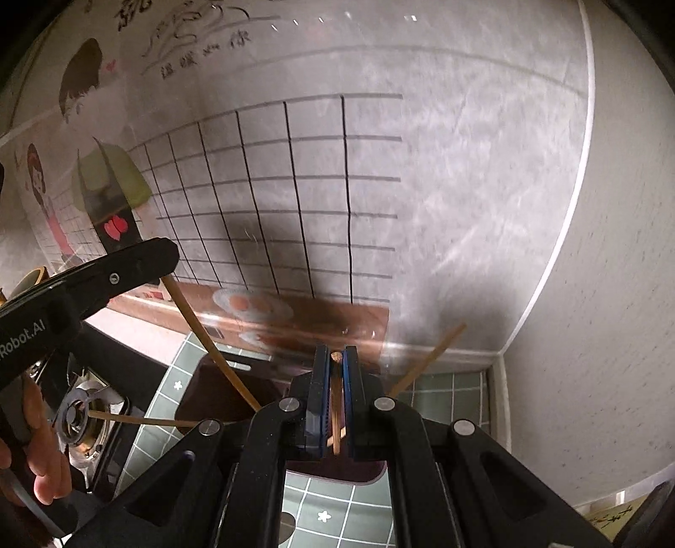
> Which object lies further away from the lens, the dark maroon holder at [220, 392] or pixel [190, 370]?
pixel [190, 370]
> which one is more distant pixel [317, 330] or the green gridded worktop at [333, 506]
pixel [317, 330]
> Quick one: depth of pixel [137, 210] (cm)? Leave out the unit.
24.4
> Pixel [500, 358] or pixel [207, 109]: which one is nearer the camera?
pixel [207, 109]
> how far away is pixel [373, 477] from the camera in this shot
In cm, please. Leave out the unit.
15.1
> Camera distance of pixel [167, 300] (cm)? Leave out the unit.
36.1
